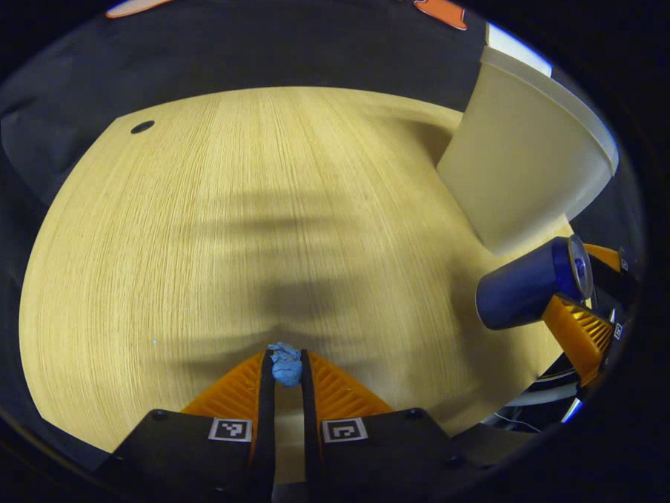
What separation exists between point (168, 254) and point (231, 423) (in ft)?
0.599

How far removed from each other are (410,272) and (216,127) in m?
0.342

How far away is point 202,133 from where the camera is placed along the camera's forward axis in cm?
26.9

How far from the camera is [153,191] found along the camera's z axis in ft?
0.672

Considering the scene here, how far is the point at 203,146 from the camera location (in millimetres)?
254

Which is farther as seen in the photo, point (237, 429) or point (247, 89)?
point (247, 89)

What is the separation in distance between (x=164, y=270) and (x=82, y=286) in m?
0.110

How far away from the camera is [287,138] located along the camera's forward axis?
0.283 meters

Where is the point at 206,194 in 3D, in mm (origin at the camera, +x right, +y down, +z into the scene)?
(-132, -70, 215)

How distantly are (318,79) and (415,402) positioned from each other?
0.626 meters

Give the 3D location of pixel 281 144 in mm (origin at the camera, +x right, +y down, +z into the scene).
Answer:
(-63, -159, 274)

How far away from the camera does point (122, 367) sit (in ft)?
0.374

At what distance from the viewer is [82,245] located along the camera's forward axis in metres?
0.151

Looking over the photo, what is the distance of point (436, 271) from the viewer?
22.2 cm

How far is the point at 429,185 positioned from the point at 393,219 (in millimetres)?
101

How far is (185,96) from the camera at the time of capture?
32.6 centimetres

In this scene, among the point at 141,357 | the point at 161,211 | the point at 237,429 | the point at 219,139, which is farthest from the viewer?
the point at 219,139

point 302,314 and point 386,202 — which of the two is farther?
point 386,202

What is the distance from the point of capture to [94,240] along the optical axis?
0.158m

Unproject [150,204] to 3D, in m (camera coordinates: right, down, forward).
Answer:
(-0.195, -0.061, 0.195)

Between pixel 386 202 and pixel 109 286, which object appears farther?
pixel 386 202

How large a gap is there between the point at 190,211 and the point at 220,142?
139 mm

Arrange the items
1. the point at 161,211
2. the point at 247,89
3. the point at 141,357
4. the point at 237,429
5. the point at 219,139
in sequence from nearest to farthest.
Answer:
the point at 237,429, the point at 141,357, the point at 161,211, the point at 219,139, the point at 247,89
